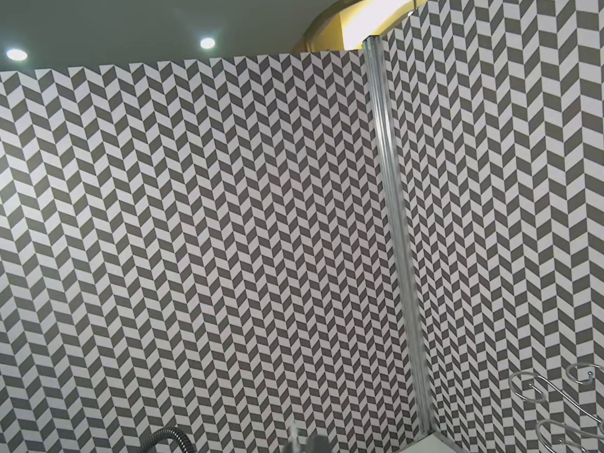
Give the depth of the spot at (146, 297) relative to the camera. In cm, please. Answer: 66.3 centimeters
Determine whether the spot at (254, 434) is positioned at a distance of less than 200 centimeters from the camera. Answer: yes
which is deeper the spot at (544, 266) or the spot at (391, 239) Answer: the spot at (391, 239)
